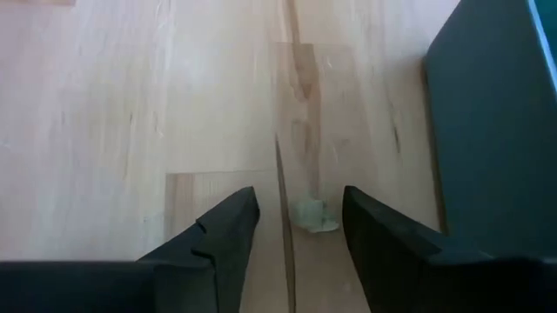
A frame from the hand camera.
**To get the pale grey-white trinket at (313,216) onto the teal bin at (487,130), is the required image direction down or up?**
up

**Is the gripper positioned left of the teal bin at (487,130)?**
yes

**right or left: where does the pale grey-white trinket at (313,216) have to go to get to the teal bin at (487,130)?**
right

